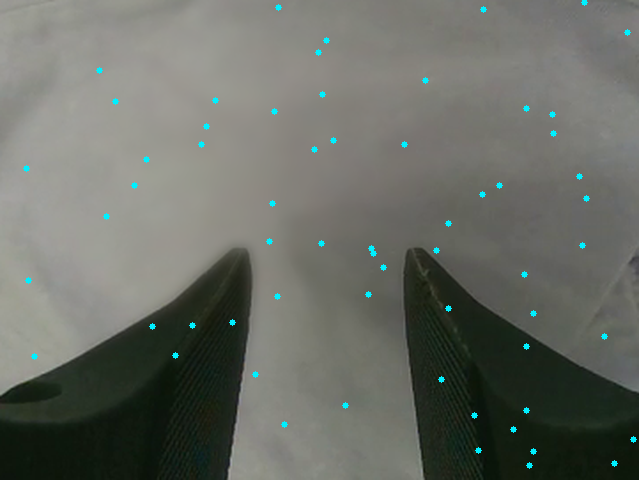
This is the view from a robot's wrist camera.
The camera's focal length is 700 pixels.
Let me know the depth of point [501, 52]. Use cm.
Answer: The camera is 14.7 cm from point [501, 52].
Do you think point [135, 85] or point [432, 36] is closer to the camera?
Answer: Point [432, 36], I think.
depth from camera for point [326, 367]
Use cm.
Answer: Approximately 19.9 cm.
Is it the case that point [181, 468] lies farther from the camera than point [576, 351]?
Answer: Nope.
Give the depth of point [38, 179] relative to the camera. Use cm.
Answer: 20.4 cm, roughly.
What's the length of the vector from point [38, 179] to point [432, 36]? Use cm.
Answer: The distance is about 12.3 cm.
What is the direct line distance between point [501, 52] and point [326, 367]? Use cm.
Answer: I get 9.9 cm.
